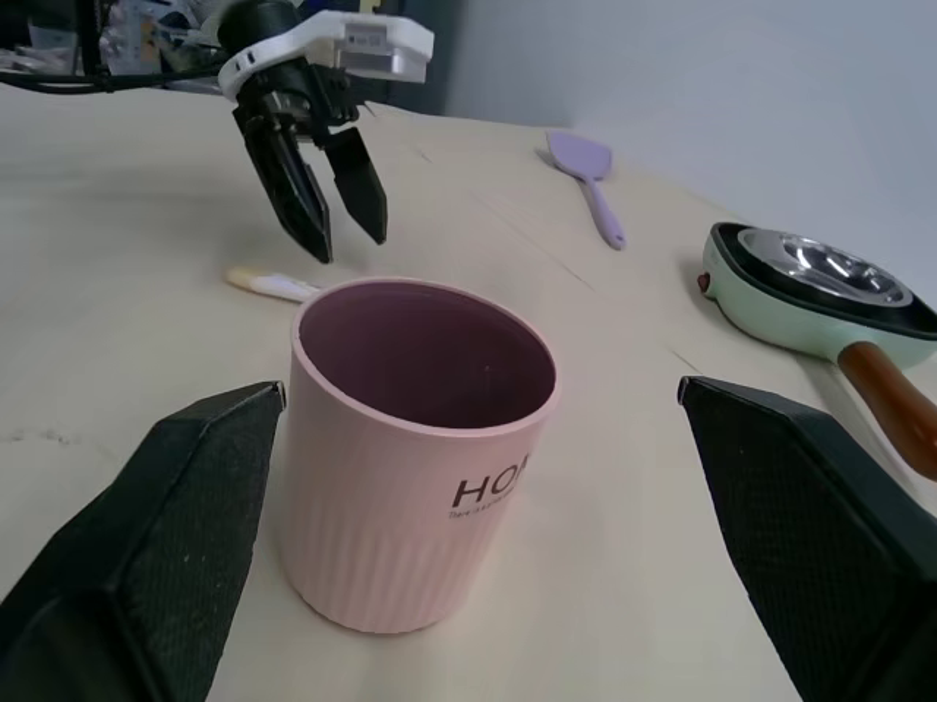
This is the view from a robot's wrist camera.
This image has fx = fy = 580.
Q: Need to know how long the mug at (417, 455) is before moving on.
[A] 0.074 m
[B] 0.045 m
[C] 0.120 m
A: C
Q: Would the mug at (417, 455) go between two walls 0.1 m apart?
[A] Yes
[B] No
A: A
